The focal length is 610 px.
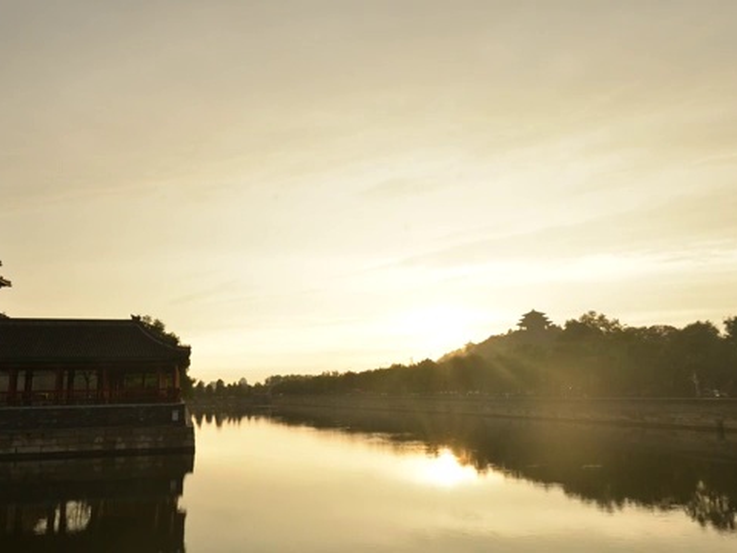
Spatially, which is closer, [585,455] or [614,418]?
[585,455]

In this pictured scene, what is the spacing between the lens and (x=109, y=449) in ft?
112

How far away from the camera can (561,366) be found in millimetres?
71731

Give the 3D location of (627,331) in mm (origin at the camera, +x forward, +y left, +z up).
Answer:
(67634, -28014, -5930)

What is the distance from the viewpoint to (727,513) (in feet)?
66.6

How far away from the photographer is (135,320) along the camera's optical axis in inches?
1629

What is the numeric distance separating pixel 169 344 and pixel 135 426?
6.00 meters

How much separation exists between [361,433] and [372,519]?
1486 inches

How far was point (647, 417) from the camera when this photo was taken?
167 feet

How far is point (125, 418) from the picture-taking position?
35.2 m

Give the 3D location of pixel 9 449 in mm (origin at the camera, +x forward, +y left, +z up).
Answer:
(32940, 19944, -9609)

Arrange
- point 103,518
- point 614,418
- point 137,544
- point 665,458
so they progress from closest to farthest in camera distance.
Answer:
1. point 137,544
2. point 103,518
3. point 665,458
4. point 614,418

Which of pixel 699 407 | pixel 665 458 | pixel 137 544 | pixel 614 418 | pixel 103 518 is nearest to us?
pixel 137 544

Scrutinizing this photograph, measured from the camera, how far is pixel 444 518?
65.2ft

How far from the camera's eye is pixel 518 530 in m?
18.2

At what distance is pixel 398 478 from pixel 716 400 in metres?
27.6

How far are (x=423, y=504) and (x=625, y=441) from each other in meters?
25.2

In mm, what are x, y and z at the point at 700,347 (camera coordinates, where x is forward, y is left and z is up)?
(57201, -30282, -6530)

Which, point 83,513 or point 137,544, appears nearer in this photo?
point 137,544

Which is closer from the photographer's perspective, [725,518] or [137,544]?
[137,544]

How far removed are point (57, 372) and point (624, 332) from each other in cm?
5548

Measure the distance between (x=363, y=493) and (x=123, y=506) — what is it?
9.10 m

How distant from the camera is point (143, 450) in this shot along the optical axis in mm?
34439
